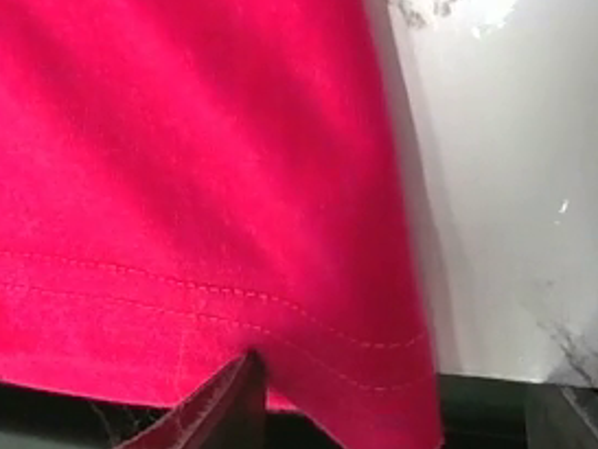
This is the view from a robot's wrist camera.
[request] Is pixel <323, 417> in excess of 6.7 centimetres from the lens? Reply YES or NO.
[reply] YES
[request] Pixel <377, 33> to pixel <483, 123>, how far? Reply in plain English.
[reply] Estimated: 1.8 centimetres.
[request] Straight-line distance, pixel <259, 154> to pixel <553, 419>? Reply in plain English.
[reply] ~5.7 centimetres
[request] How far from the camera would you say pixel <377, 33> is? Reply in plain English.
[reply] It's roughly 11.3 centimetres from the lens.
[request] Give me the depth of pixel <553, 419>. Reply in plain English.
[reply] 11.7 centimetres, roughly.
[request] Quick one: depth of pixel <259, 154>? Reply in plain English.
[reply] The depth is 12.5 centimetres.
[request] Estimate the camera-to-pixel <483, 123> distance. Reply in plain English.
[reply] 11.0 centimetres from the camera.
